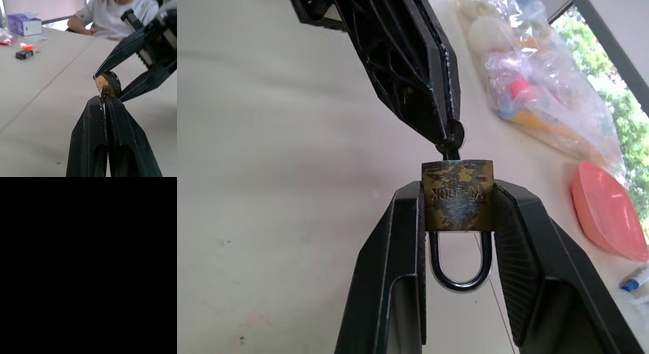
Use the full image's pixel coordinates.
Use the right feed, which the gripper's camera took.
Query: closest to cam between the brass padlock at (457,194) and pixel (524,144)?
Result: the brass padlock at (457,194)
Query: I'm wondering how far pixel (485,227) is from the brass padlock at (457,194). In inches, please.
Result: 0.5 in
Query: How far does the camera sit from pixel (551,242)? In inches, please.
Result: 2.5 in
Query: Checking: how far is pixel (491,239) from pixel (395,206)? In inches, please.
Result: 1.6 in
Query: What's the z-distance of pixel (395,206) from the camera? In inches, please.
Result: 3.1 in
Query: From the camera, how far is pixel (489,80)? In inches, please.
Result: 16.0 in
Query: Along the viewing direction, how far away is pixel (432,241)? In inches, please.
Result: 4.0 in
